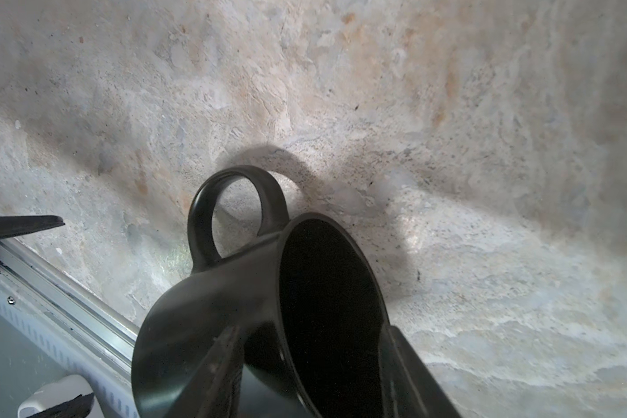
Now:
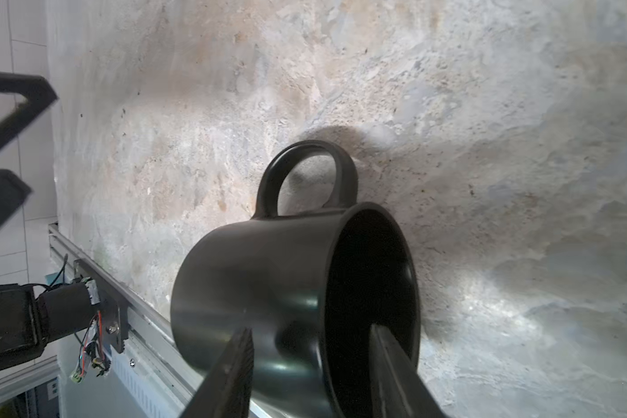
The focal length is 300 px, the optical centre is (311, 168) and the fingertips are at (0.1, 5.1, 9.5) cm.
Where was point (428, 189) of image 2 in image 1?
[382, 261]
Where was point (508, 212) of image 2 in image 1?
[441, 301]
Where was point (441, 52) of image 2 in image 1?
[434, 152]
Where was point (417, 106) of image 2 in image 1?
[394, 190]
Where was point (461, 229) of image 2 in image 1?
[400, 299]
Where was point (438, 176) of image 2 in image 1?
[394, 255]
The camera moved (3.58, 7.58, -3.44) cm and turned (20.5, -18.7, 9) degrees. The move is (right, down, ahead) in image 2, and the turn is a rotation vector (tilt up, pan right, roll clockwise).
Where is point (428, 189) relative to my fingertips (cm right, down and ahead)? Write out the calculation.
In image 1: (382, 261)
Lens distortion: small
Corrected for the turn = (382, 261) rotated by (-20.5, 18.7, -9) degrees = (563, 405)
Shift in y = 405 - 189 = 216 px
Pixels from centre = 405 - 168 = 237 px
Depth = (focal length * move down - pixels from centre * move ahead) / shift = (300 * 7.58 - 237 * (-3.44)) / 216 = (2274 - (-815.28)) / 216 = 3089.28 / 216 = 14.3 cm
Right of the camera = (x - centre x) * depth / focal length = (428 - 311) * 14.3 / 300 = 5.6 cm
Down from the camera = (y - centre y) * depth / focal length = (189 - 168) * 14.3 / 300 = 1.0 cm
Offset = (right, down, depth) - fingertips = (5.6, 1.0, 14.3) - (0.1, 5.1, 9.5) = (5.5, -4.1, 4.8) cm
Between the fingers? no
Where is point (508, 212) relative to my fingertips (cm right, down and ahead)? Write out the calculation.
In image 1: (441, 301)
Lens distortion: small
Corrected for the turn = (441, 301) rotated by (-20.5, 18.7, -9) degrees = (705, 488)
Shift in y = 488 - 212 = 276 px
Pixels from centre = 488 - 168 = 320 px
Depth = (focal length * move down - pixels from centre * move ahead) / shift = (300 * 7.58 - 320 * (-3.44)) / 276 = (2274 - (-1100.8)) / 276 = 3374.8 / 276 = 12.2 cm
Right of the camera = (x - centre x) * depth / focal length = (508 - 311) * 12.2 / 300 = 8.0 cm
Down from the camera = (y - centre y) * depth / focal length = (212 - 168) * 12.2 / 300 = 1.8 cm
Offset = (right, down, depth) - fingertips = (8.0, 1.8, 12.2) - (0.1, 5.1, 9.5) = (7.9, -3.3, 2.7) cm
Between the fingers? no
